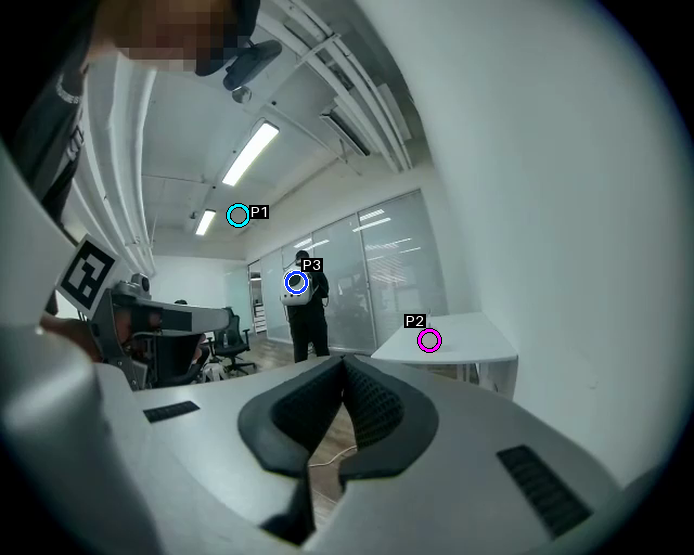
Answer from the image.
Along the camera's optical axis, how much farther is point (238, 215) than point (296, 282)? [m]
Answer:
about 2.16 m
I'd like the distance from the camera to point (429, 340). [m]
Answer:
about 0.64 m
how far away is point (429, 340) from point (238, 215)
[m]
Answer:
about 4.96 m
